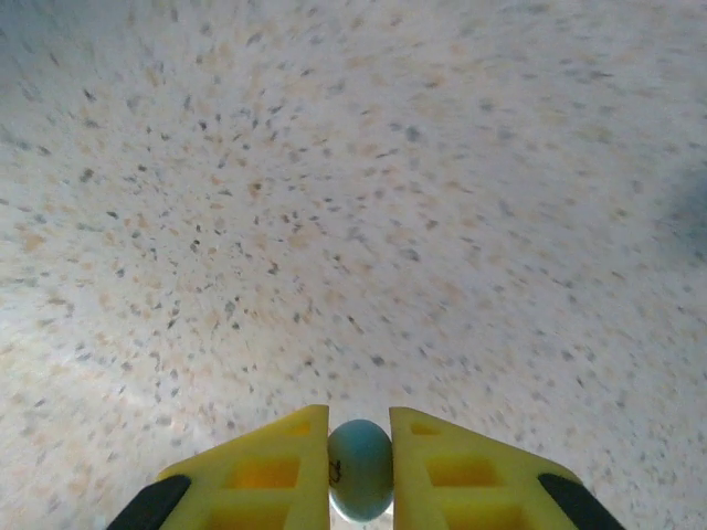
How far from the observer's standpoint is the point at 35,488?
0.131 metres

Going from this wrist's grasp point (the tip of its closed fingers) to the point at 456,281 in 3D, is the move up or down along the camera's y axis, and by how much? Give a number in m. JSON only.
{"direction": "up", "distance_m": 0.031}

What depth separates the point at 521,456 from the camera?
6.8cm

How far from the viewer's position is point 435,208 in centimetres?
14.1

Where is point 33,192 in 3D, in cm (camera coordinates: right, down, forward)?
(-9.1, -2.2, 12.1)

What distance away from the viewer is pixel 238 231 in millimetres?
131

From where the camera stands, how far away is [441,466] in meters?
0.071

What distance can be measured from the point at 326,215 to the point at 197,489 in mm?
90

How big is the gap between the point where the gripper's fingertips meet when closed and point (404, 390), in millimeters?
57

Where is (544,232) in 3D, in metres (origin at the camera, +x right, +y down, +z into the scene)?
(0.065, -0.013, 0.149)

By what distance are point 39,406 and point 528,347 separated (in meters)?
0.159

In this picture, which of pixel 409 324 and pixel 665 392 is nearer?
pixel 409 324

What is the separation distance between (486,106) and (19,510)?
0.192m

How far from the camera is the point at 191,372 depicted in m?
0.134

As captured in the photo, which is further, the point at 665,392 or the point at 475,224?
the point at 665,392

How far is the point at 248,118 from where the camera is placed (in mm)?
128

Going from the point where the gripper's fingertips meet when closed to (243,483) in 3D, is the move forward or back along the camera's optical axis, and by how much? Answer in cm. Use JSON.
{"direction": "back", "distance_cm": 2.2}

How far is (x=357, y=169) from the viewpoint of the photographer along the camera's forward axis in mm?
135

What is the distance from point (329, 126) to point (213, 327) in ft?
0.235

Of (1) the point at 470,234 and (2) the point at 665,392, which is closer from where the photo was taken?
(1) the point at 470,234

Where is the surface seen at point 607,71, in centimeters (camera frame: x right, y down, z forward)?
(8.5, -6.7, 14.5)

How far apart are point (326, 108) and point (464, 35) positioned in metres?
0.050

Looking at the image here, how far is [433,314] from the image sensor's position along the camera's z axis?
0.478 ft

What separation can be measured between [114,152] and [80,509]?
0.110m

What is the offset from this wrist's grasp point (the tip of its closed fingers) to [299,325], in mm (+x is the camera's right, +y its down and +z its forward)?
(-19, -17, 45)
